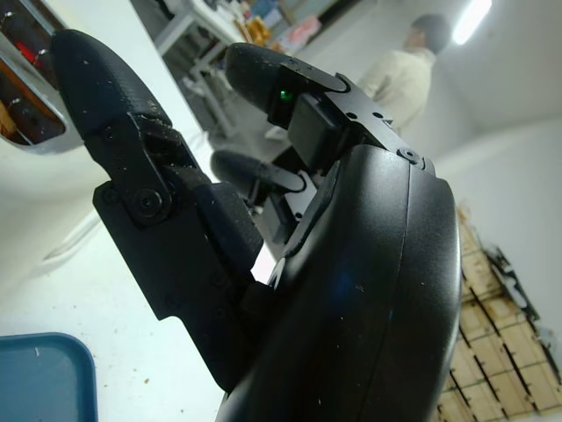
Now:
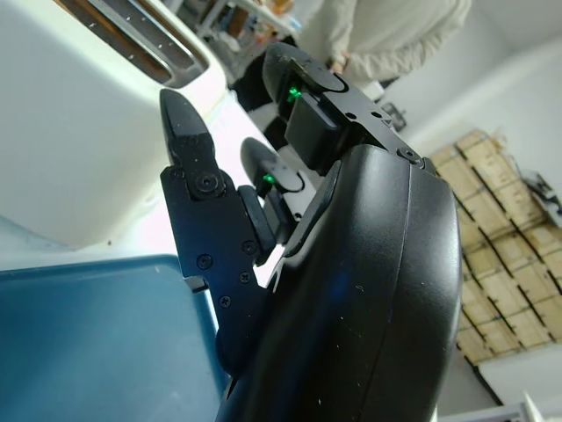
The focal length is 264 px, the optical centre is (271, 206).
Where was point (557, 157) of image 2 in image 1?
[515, 234]
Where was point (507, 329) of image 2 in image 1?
[462, 401]
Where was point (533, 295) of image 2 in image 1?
[489, 368]
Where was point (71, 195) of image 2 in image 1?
out of view
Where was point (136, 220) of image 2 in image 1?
[31, 279]
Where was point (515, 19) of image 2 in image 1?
[486, 105]
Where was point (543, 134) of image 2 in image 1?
[503, 210]
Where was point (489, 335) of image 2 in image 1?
[444, 406]
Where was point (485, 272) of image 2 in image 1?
hidden
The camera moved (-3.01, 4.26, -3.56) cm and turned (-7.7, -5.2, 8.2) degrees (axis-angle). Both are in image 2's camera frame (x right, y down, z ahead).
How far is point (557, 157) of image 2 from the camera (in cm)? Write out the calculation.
Same point in image 1: (515, 234)
Lens distortion: too large to triangulate
Depth by eye ≈ 250.0 cm
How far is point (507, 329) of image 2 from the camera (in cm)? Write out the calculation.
Same point in image 1: (462, 401)
Lens distortion: small
Without the rotation = (462, 401) rotated by (7.7, 5.2, -8.2) degrees = (507, 333)
Parallax in y = 333 - 329 = 4 px, too small to triangulate
Depth by eye ≈ 270.2 cm
